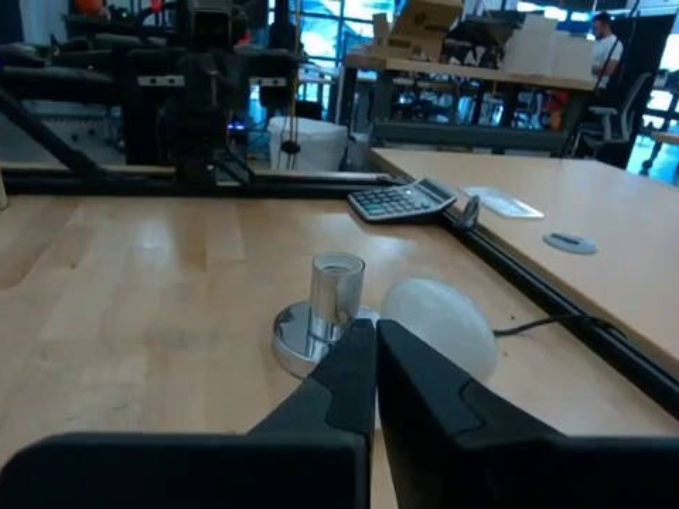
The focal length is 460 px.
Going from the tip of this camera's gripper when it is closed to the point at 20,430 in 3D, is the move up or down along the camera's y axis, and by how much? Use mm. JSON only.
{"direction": "down", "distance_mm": 88}

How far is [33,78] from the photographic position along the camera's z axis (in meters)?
0.93

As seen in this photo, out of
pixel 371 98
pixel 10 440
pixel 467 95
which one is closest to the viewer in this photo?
pixel 10 440

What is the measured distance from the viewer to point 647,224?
0.81m

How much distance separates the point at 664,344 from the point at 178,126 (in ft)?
1.87

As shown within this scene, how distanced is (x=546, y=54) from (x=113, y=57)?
2.04 metres

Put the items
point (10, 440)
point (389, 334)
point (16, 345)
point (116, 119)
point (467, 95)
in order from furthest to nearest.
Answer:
point (467, 95), point (116, 119), point (16, 345), point (10, 440), point (389, 334)

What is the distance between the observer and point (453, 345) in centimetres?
30.3

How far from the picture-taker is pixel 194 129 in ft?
1.84

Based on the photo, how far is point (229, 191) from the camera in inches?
27.92

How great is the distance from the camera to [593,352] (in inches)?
16.49

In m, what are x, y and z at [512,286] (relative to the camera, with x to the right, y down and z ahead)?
(0.195, 0.036, 0.526)

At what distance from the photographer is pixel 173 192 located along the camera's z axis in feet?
2.26

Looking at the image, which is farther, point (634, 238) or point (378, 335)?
point (634, 238)

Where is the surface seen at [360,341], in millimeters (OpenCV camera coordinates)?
(4, 17, 92)

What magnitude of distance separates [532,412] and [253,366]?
207 mm

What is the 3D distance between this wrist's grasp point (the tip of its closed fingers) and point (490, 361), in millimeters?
230

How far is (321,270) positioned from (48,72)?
927mm

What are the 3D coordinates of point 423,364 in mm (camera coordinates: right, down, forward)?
(15, 19, 81)

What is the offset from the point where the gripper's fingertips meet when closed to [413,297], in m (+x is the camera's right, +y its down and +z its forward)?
(0.044, 0.011, 0.215)

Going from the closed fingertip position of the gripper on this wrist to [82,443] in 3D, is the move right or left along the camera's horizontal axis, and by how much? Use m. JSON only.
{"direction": "left", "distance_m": 0.028}

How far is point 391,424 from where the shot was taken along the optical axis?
3.45 inches

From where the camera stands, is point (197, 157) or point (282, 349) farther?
point (197, 157)

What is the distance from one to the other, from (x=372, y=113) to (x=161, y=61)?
186.5 centimetres

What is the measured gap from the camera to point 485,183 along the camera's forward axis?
96.5cm

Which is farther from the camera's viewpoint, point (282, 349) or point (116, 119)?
point (116, 119)

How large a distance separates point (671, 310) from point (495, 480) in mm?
573
